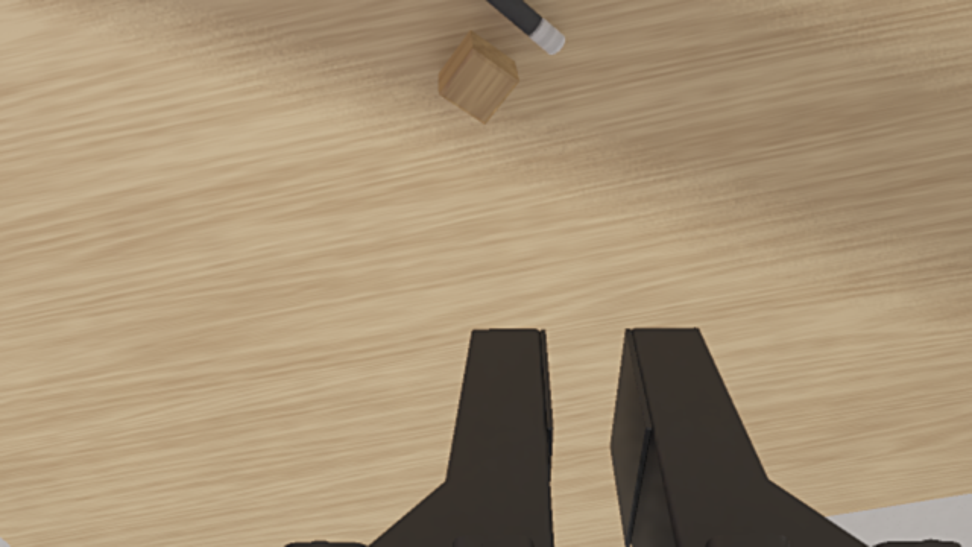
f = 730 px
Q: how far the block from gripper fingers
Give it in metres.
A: About 0.200 metres.
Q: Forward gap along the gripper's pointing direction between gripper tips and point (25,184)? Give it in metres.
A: About 0.203 metres.
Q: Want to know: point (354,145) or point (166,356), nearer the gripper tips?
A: Point (354,145).
